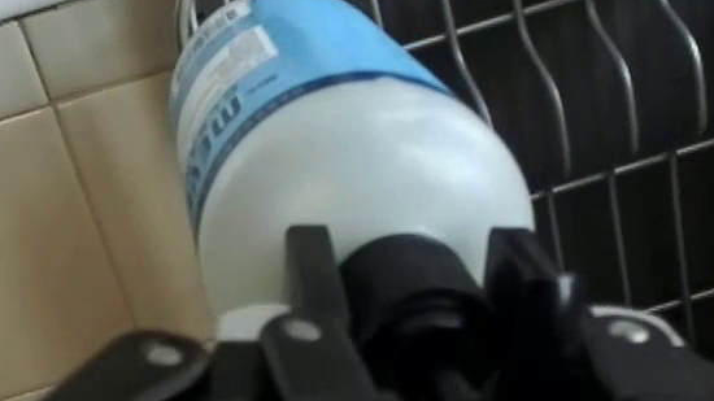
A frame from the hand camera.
**Question:** Would you say the spot at x=495, y=378 or the spot at x=42, y=348 is farther from the camera?
A: the spot at x=495, y=378
B: the spot at x=42, y=348
**Answer:** B

**Question:** Estimate how far the spot at x=548, y=14 lies from the spot at x=710, y=344 in the physical scene.
A: 37.9 in
B: 8.2 in
C: 17.6 in
**Answer:** B

**Question:** Tell me the distance between the spot at x=168, y=192 and the spot at x=223, y=66.
A: 22.4 in
B: 10.5 in
**Answer:** B

